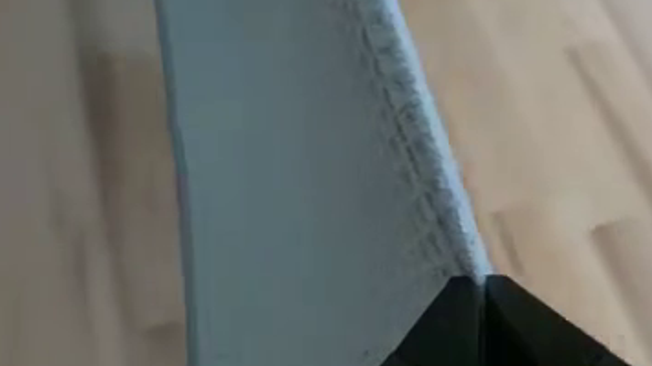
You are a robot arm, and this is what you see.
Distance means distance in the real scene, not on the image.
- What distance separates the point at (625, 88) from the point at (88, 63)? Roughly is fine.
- around 288 mm
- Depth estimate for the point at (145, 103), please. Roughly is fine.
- around 304 mm
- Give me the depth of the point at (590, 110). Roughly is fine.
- around 323 mm
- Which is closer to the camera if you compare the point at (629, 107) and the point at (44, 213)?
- the point at (44, 213)
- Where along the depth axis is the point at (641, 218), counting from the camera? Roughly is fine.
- around 293 mm
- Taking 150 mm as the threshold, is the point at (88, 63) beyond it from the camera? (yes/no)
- yes
